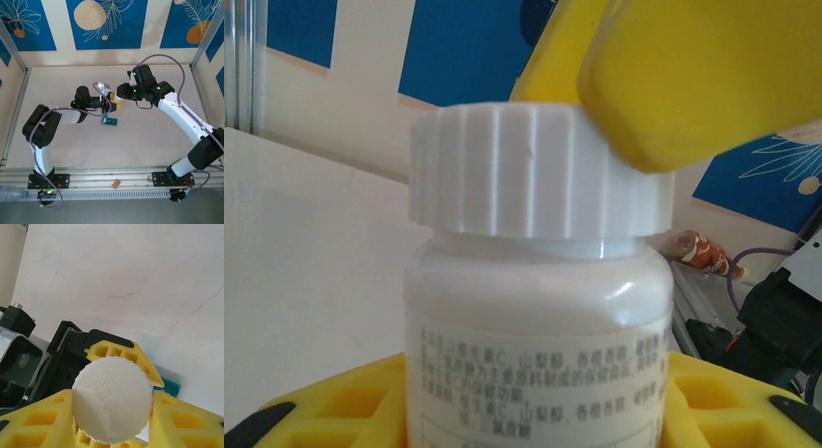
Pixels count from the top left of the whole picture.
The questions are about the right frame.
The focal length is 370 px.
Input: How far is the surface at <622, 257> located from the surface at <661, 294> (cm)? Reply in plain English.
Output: The surface at <661, 294> lies at a distance from the surface at <622, 257> of about 1.0 cm.
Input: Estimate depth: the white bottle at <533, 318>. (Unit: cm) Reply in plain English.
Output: The white bottle at <533, 318> lies at roughly 5.5 cm from the camera.
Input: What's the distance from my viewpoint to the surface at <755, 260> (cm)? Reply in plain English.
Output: Looking through the camera, the surface at <755, 260> is about 70.8 cm away.
